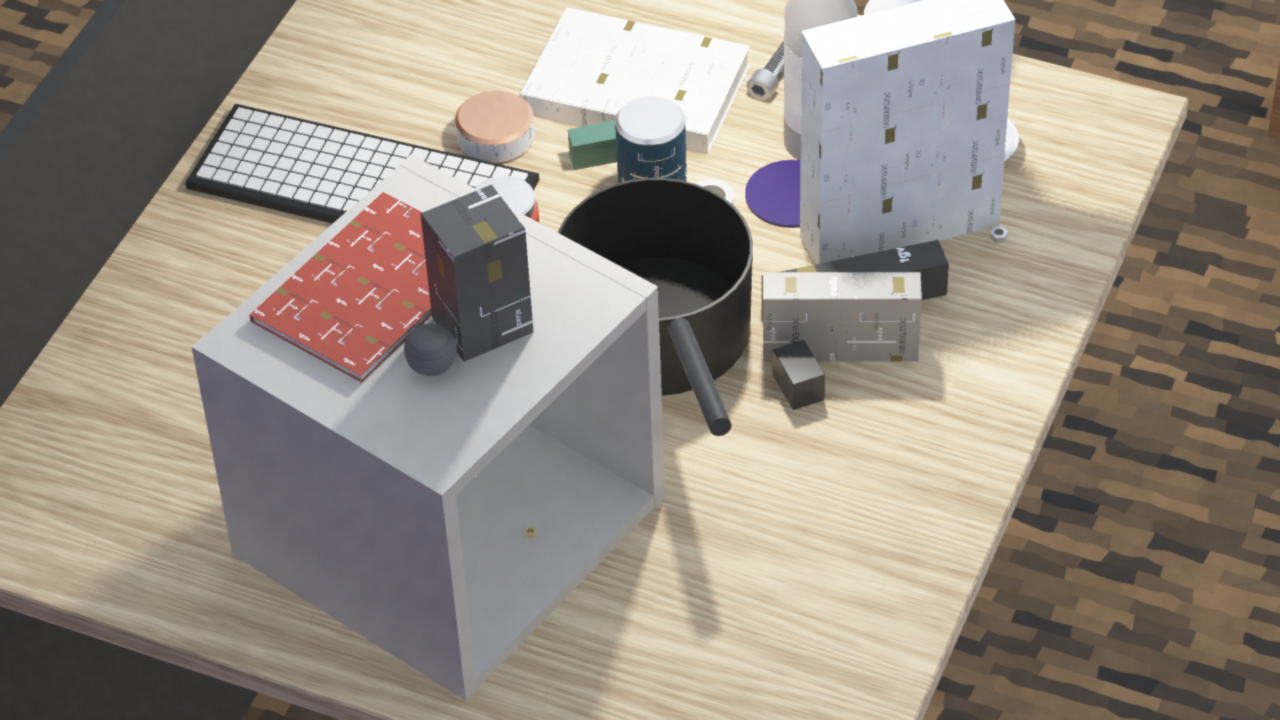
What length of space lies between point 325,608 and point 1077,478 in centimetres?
155.9

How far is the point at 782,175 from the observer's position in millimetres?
3426

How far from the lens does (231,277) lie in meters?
3.353

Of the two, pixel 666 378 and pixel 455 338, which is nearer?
pixel 455 338

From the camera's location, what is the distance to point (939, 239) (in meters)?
3.357

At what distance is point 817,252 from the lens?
3.317 meters

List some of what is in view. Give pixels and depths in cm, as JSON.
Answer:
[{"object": "ball", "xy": [430, 349], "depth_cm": 281.5}]

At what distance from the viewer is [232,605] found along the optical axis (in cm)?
306.0

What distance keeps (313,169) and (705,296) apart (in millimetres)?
458

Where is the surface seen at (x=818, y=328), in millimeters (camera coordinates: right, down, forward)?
(179, -32, 3212)

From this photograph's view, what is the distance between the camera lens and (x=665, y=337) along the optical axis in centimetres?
315.7

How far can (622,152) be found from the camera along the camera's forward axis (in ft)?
10.978

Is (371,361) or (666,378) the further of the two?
(666,378)

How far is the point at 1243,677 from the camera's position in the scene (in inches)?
161.05

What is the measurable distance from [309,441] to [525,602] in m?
0.304

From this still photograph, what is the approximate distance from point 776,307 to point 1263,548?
4.213ft

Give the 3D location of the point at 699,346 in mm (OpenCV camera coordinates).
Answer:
(59, -13, 3183)

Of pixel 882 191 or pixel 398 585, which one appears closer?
pixel 398 585
